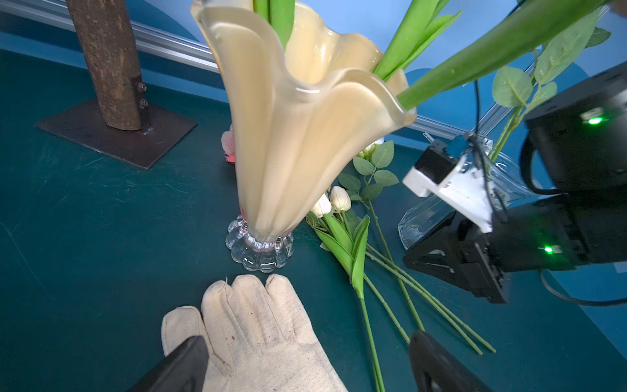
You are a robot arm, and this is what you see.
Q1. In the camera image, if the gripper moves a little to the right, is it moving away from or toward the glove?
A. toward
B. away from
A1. B

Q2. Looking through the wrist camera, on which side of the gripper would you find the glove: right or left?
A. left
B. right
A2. A

